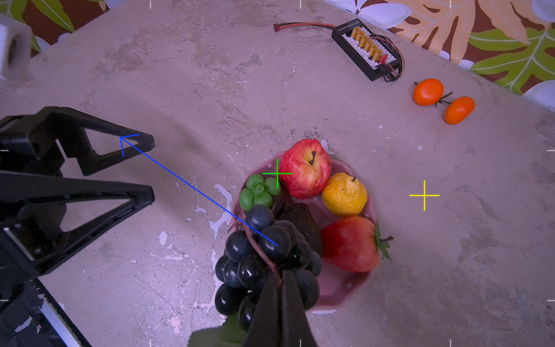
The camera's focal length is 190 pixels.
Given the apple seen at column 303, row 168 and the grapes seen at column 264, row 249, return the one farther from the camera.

the apple

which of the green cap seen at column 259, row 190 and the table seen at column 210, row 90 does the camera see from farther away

the table

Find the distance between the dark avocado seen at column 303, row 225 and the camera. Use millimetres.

roughly 221 mm

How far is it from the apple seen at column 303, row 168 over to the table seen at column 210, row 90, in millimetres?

roughly 249 mm

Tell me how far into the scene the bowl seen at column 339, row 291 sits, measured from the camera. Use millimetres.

roughly 239 mm

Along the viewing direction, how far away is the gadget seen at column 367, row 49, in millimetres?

roughly 391 mm

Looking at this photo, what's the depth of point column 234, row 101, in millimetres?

roughly 356 mm

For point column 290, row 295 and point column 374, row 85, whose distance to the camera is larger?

point column 374, row 85

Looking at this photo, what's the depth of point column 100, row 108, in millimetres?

roughly 344 mm

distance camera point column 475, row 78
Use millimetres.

roughly 393 mm

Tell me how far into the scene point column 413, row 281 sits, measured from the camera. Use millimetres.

roughly 259 mm

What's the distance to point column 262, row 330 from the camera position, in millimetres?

roughly 62 mm

